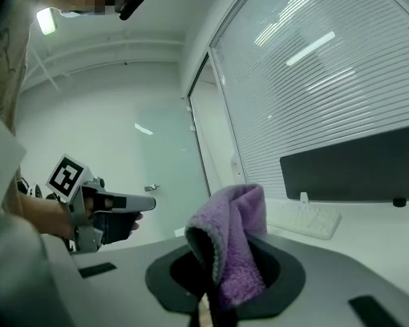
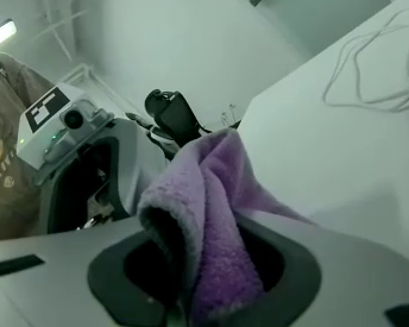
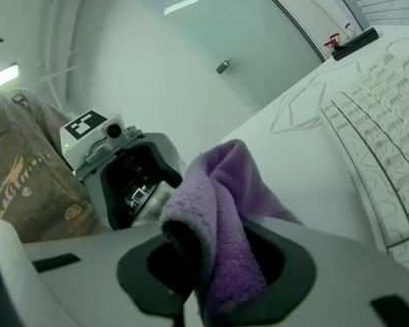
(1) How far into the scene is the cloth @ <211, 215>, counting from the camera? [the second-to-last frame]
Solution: 0.08 metres
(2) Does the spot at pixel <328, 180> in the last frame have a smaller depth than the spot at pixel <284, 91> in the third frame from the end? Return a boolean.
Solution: true
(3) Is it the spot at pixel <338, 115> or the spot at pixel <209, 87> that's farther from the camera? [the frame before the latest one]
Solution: the spot at pixel <209, 87>
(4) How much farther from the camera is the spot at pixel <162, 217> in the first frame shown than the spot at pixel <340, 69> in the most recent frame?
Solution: 1.50 metres
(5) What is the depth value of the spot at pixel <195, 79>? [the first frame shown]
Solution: 1.63 metres
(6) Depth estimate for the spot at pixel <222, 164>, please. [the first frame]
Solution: 2.17 metres
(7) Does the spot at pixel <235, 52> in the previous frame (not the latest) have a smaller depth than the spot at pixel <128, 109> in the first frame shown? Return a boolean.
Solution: true
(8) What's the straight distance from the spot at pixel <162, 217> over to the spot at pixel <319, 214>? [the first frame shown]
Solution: 1.86 metres
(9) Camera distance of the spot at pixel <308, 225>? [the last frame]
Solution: 0.13 metres
